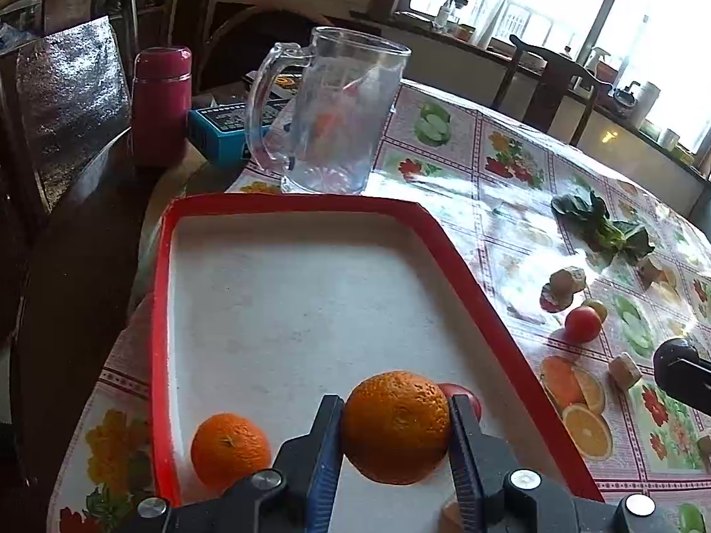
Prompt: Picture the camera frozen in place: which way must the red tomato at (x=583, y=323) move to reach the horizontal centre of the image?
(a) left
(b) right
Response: (a) left

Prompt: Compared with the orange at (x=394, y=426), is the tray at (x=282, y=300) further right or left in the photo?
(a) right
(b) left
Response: (b) left

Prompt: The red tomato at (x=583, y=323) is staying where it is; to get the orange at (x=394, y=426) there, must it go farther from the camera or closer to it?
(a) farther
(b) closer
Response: (a) farther

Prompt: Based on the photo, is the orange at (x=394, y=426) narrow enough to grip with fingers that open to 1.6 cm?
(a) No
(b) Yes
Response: (a) No

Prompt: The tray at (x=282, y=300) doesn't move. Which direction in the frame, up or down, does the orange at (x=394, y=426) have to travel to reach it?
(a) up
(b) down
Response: (a) up

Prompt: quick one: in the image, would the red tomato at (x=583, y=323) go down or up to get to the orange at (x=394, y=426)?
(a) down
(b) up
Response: (a) down

